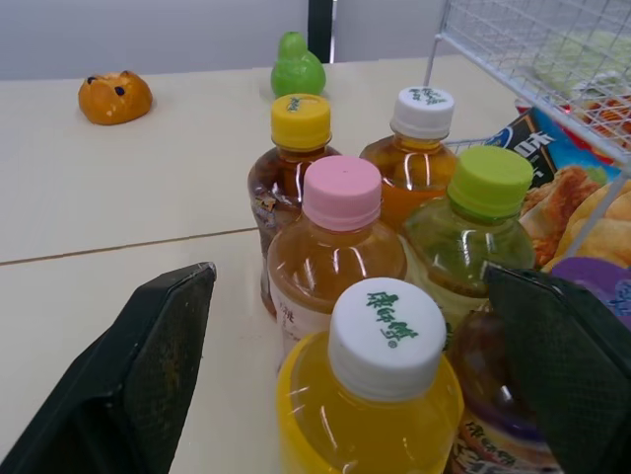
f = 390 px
1. Which fits the blank to make this false, farther from or closer to: 'the green pear toy is ___ the camera than the white screw cap at <388, 333>'?
closer to
2. If the pink-capped bottle at <338, 246> gets picked up only if it is not closer to the camera than the green pear toy, does the pink-capped bottle at <338, 246> get picked up?
no
3. Were the photo printed and hung upside down on a wall, which of the pink-capped bottle at <338, 246> or the green pear toy would be seen nearer the floor?
the green pear toy
4. If the robot collected items in top-down order as shown in the photo, which of the green pear toy or the white screw cap at <388, 333> would be collected earlier?
the green pear toy
